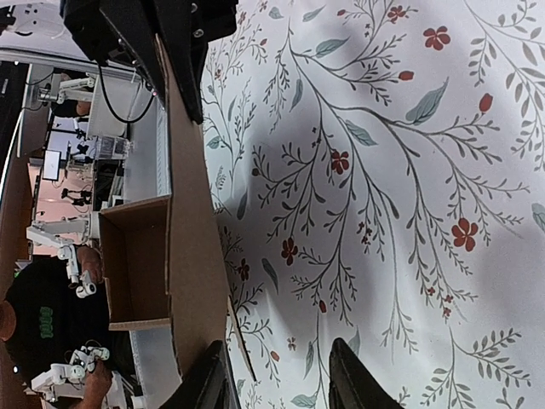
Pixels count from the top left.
Looking at this photo, is the surface at column 415, row 96 farther from the camera than the surface at column 209, row 377? Yes.
depth check: the surface at column 344, row 380 vs the surface at column 243, row 379, which is farther The surface at column 243, row 379.
Tell me the distance from the camera to the surface at column 297, row 83. 0.213 metres.
how far between the surface at column 167, row 43 and the surface at column 415, row 96 0.127 metres.
What is the distance between the camera and the surface at column 167, row 43? 0.113 metres.
Is the surface at column 472, row 101 nearer than 0.075 metres to the camera or not? No.
